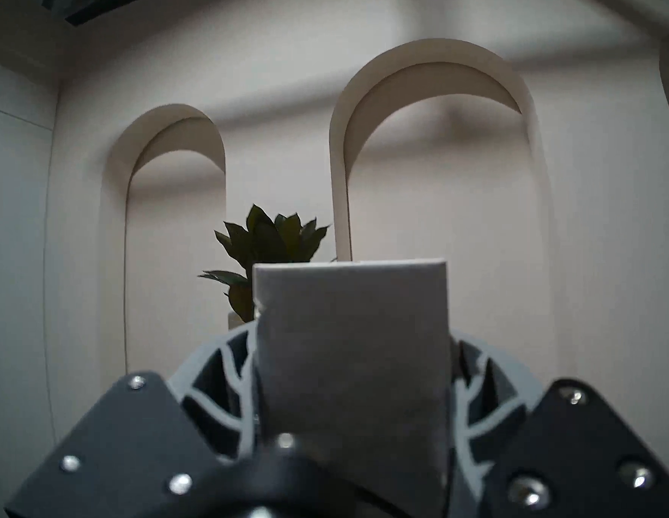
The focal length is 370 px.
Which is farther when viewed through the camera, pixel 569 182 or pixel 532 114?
pixel 532 114

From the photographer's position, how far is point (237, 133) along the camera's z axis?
1603mm

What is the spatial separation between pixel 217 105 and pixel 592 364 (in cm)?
183.2

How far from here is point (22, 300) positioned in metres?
1.787

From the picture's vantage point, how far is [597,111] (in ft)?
3.740

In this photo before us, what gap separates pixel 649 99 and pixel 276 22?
62.82 inches

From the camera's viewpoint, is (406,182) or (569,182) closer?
(569,182)

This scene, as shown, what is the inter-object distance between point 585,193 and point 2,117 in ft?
8.893

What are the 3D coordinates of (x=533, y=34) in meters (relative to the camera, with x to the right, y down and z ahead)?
(0.763, -0.851, 1.219)

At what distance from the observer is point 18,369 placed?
5.662ft

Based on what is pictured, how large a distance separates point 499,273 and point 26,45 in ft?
8.953

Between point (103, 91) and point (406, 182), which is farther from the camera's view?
point (103, 91)

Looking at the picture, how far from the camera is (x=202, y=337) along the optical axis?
71.10 inches

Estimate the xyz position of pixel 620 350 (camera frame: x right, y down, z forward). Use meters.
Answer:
(0.932, 0.320, 1.093)

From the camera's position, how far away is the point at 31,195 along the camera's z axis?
6.052ft

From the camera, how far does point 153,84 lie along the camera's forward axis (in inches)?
70.35

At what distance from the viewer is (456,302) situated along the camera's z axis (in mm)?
1455

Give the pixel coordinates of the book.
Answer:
[351,366]
